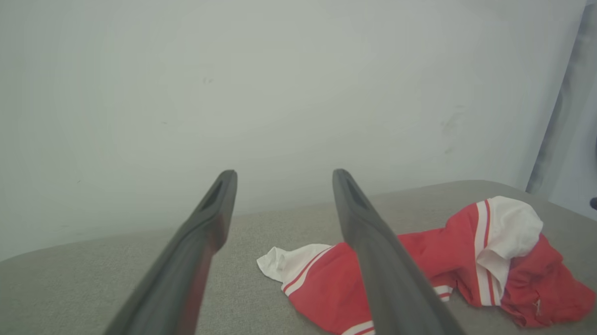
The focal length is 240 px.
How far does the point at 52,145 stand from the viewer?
482 millimetres

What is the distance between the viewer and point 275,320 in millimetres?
259

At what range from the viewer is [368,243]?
0.075 m

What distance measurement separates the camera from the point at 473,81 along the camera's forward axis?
29.63 inches

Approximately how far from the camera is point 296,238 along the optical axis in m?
0.390

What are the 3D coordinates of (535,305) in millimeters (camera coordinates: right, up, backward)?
(242, -141, -239)

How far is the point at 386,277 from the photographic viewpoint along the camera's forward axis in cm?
6.4

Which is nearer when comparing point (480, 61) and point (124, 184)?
point (124, 184)

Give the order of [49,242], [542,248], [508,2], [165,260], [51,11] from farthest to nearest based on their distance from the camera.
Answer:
[508,2] → [49,242] → [51,11] → [542,248] → [165,260]

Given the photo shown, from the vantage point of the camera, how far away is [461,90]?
74.8 centimetres

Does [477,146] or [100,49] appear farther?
[477,146]

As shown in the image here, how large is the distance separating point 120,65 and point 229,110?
236 mm

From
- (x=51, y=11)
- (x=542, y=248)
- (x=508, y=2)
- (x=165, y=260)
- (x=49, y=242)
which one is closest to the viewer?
(x=165, y=260)

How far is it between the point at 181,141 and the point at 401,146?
62.0 cm

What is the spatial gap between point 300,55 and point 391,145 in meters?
0.380

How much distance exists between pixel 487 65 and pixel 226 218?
0.971 metres

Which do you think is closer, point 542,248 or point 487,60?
point 542,248

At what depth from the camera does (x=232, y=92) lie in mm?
555

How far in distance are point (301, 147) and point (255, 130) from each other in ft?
0.437

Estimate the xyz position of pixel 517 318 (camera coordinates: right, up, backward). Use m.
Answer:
(0.232, -0.161, -0.251)

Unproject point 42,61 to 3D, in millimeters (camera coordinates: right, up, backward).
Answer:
(-503, 209, -430)

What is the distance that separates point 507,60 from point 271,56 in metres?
0.781

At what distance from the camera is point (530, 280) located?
24.8 cm
